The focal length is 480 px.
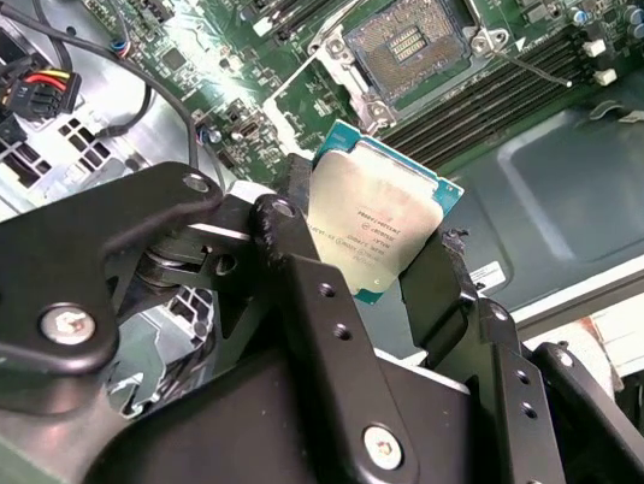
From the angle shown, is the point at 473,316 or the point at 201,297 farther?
the point at 201,297

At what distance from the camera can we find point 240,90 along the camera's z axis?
0.989 ft

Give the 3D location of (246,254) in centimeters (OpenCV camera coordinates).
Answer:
(-1.7, 0.3, 10.7)

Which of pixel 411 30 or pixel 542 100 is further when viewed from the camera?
pixel 542 100

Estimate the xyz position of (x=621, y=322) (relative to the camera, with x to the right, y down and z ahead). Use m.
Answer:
(0.284, 0.076, 0.440)

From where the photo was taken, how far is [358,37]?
277 millimetres

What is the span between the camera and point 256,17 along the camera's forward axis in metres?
0.271

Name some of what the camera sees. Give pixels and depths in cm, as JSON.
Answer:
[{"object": "cpu", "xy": [378, 225], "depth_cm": 14.8}]

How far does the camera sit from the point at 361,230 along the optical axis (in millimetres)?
149

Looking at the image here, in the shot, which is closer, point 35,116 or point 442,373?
point 442,373

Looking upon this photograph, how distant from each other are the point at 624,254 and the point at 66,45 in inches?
13.17

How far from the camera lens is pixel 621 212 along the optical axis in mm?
221

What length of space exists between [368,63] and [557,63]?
4.48 inches

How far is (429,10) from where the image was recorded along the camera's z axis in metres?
0.267

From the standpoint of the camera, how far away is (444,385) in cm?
9.0

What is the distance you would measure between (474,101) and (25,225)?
0.916 feet

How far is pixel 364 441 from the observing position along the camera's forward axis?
6.1 centimetres

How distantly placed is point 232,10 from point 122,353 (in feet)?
0.752
